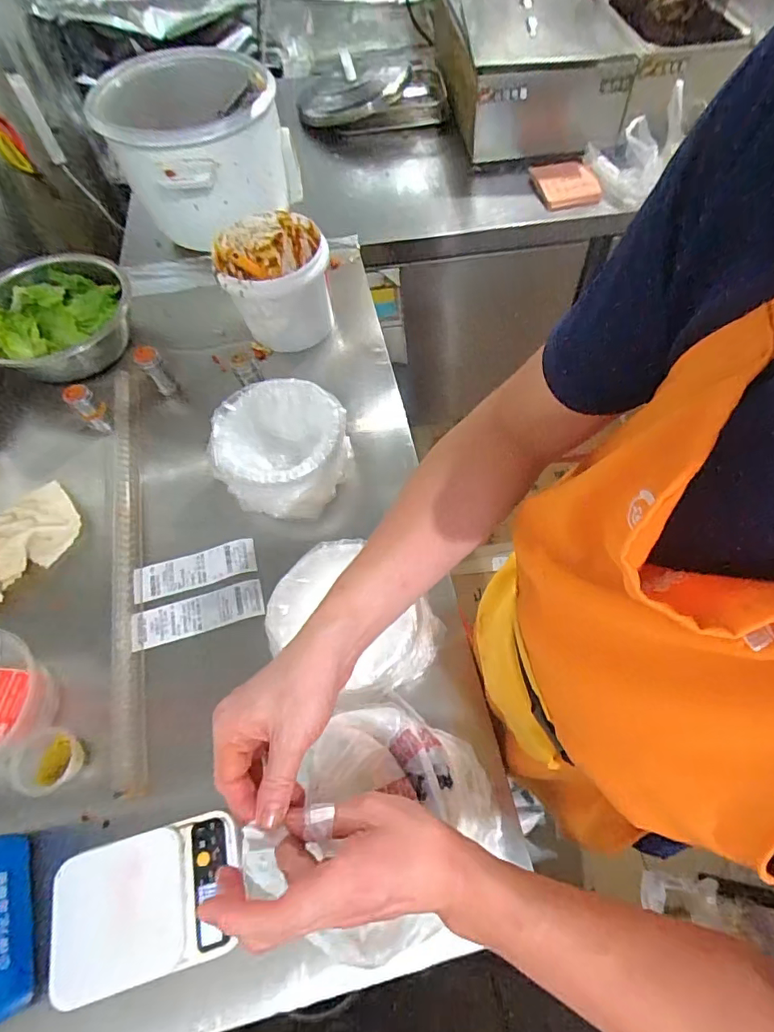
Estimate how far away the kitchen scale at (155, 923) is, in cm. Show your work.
Endpoints: (50, 927), (238, 865)
Actual size ≈ 21.2 cm
Size in pixels = sqrt((238 - 50)^2 + (927 - 865)^2) = 198 px
Focal length ≈ 500 px
Distance from the camera = focal length * actual size / size in pixels = 500 * 21.2 / 198 = 53.5 cm
